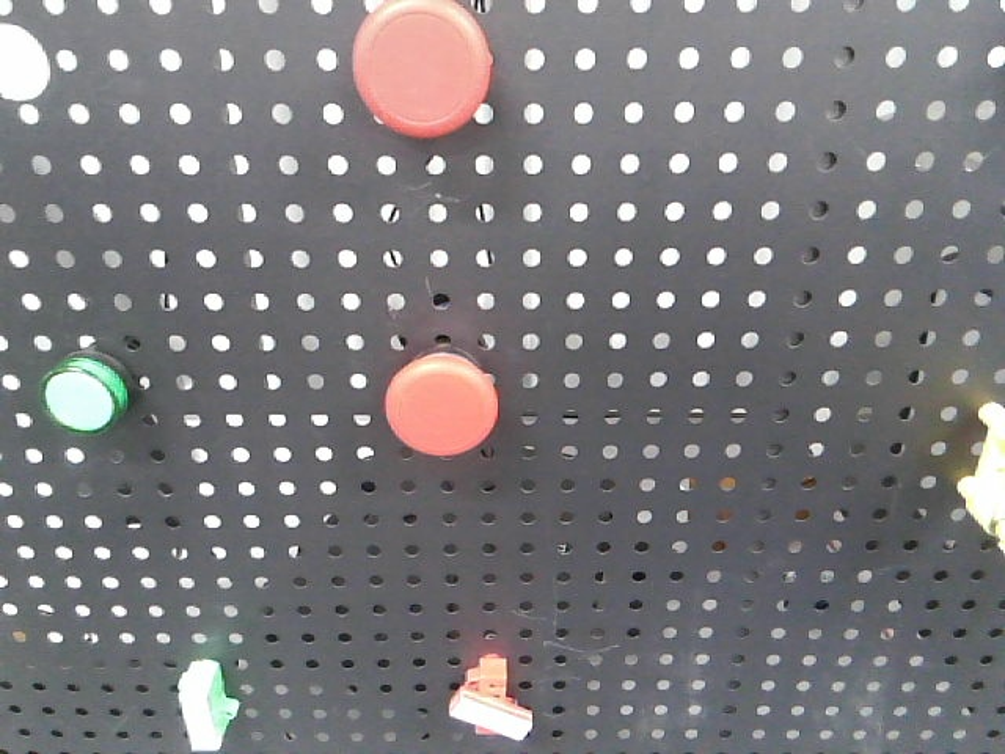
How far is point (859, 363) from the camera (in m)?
0.28
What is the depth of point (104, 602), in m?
0.33
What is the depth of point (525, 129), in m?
0.25
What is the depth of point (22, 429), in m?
0.29
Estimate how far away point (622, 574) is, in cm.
32.7
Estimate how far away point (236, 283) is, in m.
0.27
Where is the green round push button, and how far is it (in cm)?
(85, 393), 27.2 cm
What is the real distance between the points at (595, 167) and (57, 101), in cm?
17.1
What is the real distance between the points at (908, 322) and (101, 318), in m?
0.29
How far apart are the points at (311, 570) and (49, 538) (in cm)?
10.7
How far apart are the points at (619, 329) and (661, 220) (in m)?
0.04
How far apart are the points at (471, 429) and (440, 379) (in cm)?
2.2
